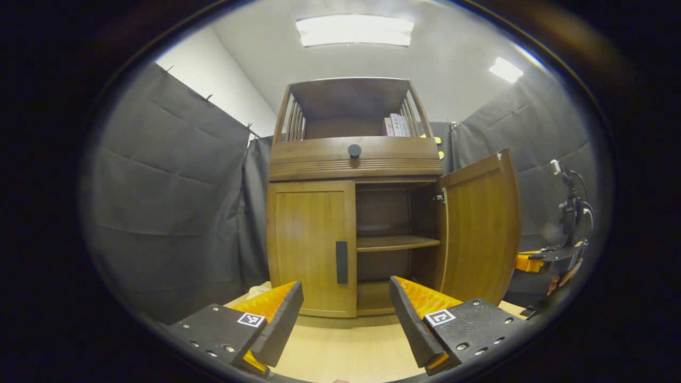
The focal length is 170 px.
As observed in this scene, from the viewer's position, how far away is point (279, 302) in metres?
0.094

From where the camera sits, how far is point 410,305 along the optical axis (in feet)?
0.274

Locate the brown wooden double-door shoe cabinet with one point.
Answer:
[353, 197]

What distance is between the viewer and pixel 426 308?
0.248 ft
